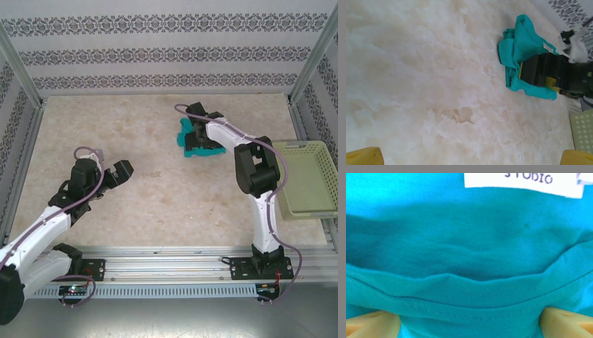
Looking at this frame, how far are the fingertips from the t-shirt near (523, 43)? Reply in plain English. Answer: Straight-line range from the fingertips to the t-shirt near (523, 43): 334 millimeters.
